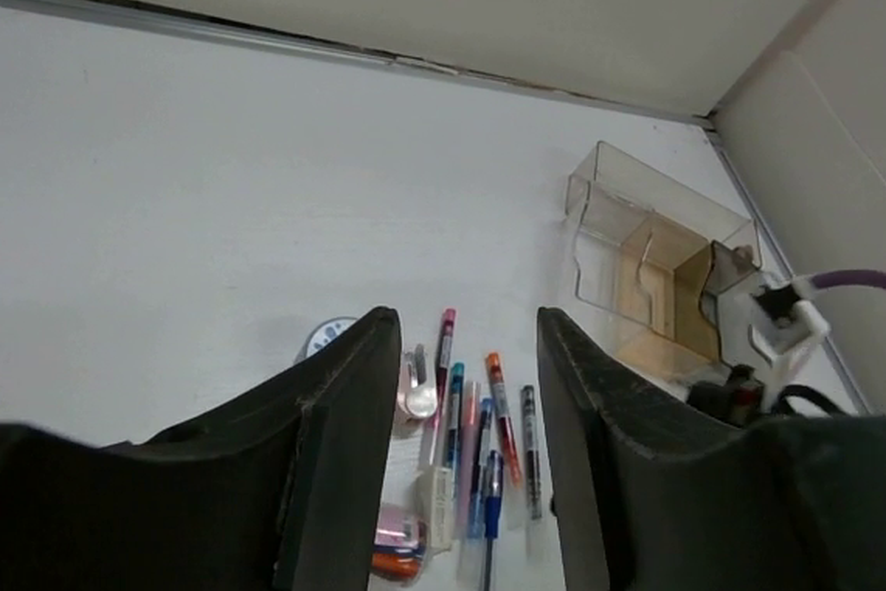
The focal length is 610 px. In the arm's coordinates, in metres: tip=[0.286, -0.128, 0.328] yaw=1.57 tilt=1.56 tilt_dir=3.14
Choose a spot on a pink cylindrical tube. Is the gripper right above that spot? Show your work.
Pink cylindrical tube: pixel (470, 413)
Spot straight below the gripper: (261, 562)
Error right in the picture ≈ 0.137 m
Error up in the picture ≈ 0.121 m
Picture right, in the arm's axes = (cos(yaw), sin(yaw)) = (cos(1.57), sin(1.57)) = (0.001, 1.000)
Picture up, in the arm's axes = (-sin(yaw), cos(yaw)) = (-1.000, 0.001)
Move = error right · picture right + error up · picture up = 0.137 · (0.001, 1.000) + 0.121 · (-1.000, 0.001) = (-0.121, 0.137) m
Goal = tip + move = (0.286, -0.128) + (-0.121, 0.137) = (0.165, 0.009) m
Length of the move = √((-0.121)² + 0.137²) = 0.183 m
Lined up (within 0.02 m)? 0.183 ≥ 0.02, so no
